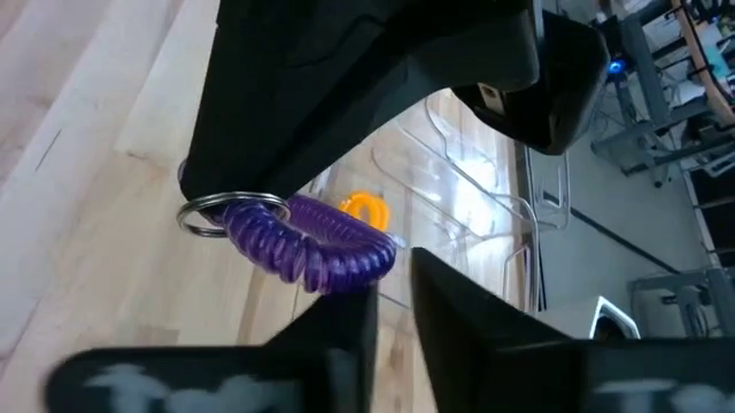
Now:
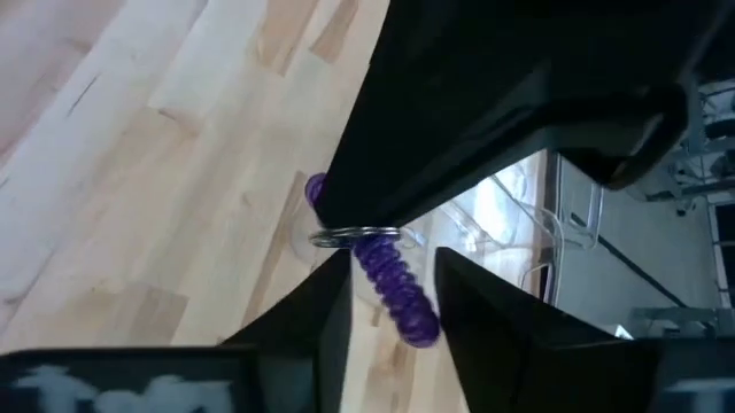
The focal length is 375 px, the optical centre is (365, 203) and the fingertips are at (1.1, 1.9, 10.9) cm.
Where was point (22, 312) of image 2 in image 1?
[12, 368]
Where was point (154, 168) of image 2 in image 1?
[128, 208]
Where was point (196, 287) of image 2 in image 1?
[185, 320]
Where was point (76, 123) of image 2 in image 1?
[46, 175]
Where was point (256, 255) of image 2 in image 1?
[240, 282]
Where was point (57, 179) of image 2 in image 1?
[34, 231]
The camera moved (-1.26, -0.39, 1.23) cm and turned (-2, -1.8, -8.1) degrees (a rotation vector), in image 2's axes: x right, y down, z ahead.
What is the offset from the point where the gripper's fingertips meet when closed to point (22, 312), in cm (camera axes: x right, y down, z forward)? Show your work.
In image 1: (12, 368)
Lens distortion: small
With the camera's turn undone = (12, 368) rotated by (2, 1.8, 8.1) degrees = (20, 300)
Shift in y = 300 - 312 = -12 px
Pixels from centre = 300 - 203 = 97 px
Depth = (focal length · move down - pixels from centre · move ahead) / shift = (375 · (-0.39) - 97 · 1.23) / (-12) = (-146.25 - 119.31) / (-12) = -265.56 / (-12) = 22.1 cm
Right of the camera ≈ -20.5 cm
Down from the camera ≈ 6.5 cm
Offset = (right, down, depth) - fingertips = (-20.5, 6.5, 22.1) - (1.1, 1.9, 10.9) = (-21.6, 4.6, 11.2) cm
Between the fingers? no
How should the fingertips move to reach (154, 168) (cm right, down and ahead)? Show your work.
In image 1: (128, 208)
Lens distortion: small
With the camera's turn undone = (128, 208) rotated by (2, 1.8, 8.1) degrees = (146, 163)
Shift in x = 146 - 154 = -8 px, too small to triangulate
Depth by eye ≈ 27.9 cm
Right of the camera ≈ -15.9 cm
Down from the camera ≈ -2.7 cm
Offset = (right, down, depth) - fingertips = (-15.9, -2.7, 27.9) - (1.1, 1.9, 10.9) = (-17.0, -4.6, 17.0) cm
Between the fingers? no
